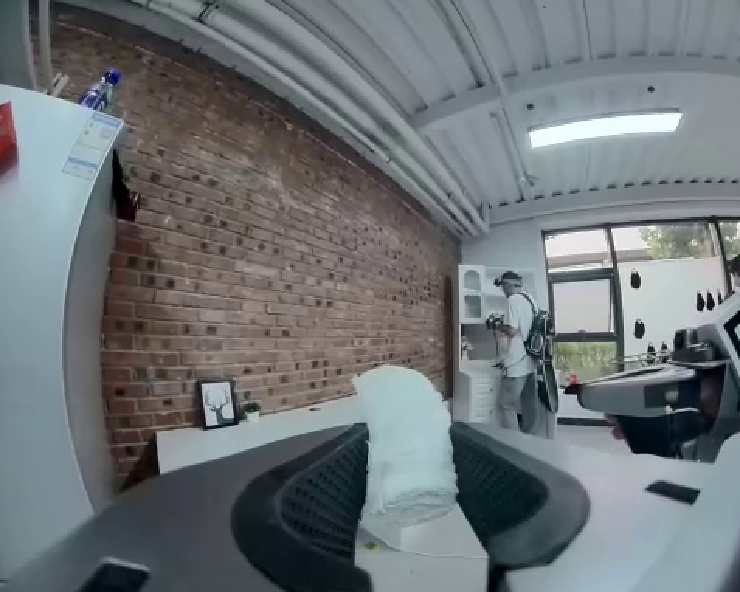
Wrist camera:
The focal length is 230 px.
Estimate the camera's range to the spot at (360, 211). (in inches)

Roughly 67.2 inches from the viewpoint.

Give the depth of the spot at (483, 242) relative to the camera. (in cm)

Roughly 308.7 centimetres.

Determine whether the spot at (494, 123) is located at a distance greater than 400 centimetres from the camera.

no

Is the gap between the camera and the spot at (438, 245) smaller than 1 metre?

no

